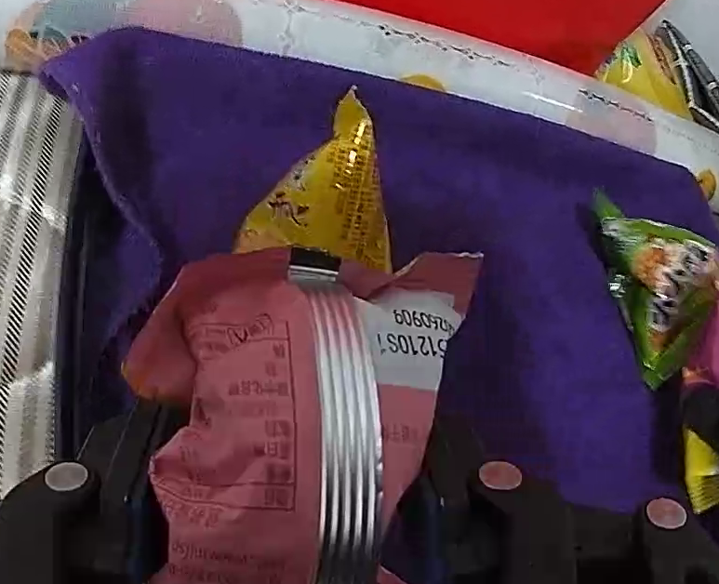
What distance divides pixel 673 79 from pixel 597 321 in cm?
26.4

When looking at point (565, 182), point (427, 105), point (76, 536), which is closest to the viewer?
point (76, 536)

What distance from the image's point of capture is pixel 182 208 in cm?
17.2

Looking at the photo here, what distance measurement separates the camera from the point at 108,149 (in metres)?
0.142

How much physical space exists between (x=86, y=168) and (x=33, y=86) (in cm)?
7.7

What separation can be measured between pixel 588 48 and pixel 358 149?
22.8 centimetres

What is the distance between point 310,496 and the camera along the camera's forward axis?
0.071m

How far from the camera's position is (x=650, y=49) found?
36.1 cm

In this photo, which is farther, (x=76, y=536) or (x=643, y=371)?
(x=643, y=371)

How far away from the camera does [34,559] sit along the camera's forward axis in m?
0.057

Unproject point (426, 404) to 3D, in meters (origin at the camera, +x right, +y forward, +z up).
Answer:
(0.010, 0.085, -0.017)

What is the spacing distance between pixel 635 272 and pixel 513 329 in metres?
0.072

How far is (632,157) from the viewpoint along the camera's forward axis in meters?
0.278

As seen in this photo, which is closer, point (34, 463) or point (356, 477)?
point (356, 477)

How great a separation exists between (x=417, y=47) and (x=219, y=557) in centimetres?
20.0

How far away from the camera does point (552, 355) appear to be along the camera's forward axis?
219mm

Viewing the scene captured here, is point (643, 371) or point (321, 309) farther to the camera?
point (643, 371)

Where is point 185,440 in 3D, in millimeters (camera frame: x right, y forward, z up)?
(-23, 75, -21)

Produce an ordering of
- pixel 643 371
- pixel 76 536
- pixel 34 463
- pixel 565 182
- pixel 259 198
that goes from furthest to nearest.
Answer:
pixel 565 182 → pixel 643 371 → pixel 259 198 → pixel 34 463 → pixel 76 536

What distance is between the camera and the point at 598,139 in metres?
0.263

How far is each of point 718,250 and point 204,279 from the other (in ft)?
0.761

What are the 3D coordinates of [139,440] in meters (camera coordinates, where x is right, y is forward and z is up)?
(-0.032, 0.079, -0.023)

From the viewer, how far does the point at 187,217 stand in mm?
171
